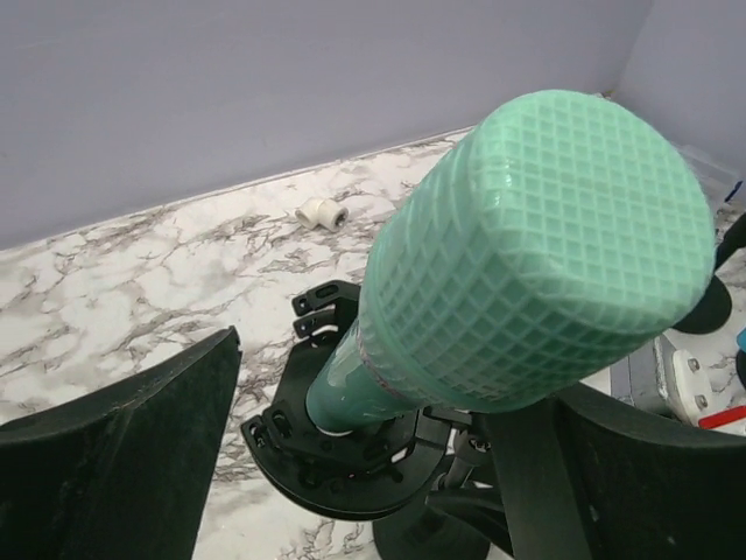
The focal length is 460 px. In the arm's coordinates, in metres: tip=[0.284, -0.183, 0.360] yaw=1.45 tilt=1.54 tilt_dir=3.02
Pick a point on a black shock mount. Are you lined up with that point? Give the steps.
Black shock mount: at (338, 454)
Where the gripper would land if lowered vertically: (364, 536)
Gap right in the picture ≈ -0.008 m
Gap up in the picture ≈ -0.018 m (measured parallel to the ground, though from here the point appears above the landing spot)
Picture right, in the arm's axes = (cos(yaw), sin(yaw)) = (cos(1.45), sin(1.45)) = (0.121, 0.993)
Picture up, in the arm's axes = (-sin(yaw), cos(yaw)) = (-0.993, 0.121)
Move = gap right × picture right + gap up × picture up = -0.008 × (0.121, 0.993) + (-0.018) × (-0.993, 0.121) = (0.017, -0.010) m
New position = tip + move = (0.284, -0.183) + (0.017, -0.010) = (0.301, -0.193) m
Distance to move = √(0.017² + (-0.010)²) = 0.01972 m
Lined up (within 0.02 m)? 0.01972 < 0.02, so yes
